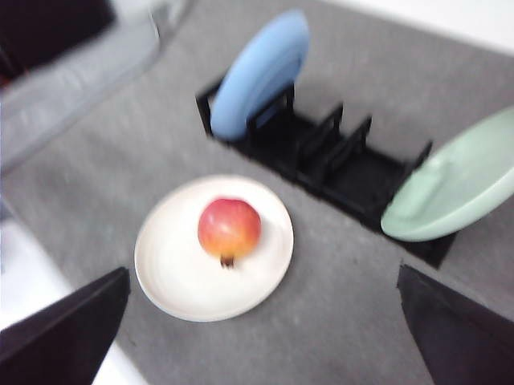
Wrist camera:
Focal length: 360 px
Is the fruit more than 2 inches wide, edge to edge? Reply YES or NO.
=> YES
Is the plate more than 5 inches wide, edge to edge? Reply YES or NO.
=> YES
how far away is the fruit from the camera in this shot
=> approx. 16.7 inches
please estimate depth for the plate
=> approx. 18.0 inches
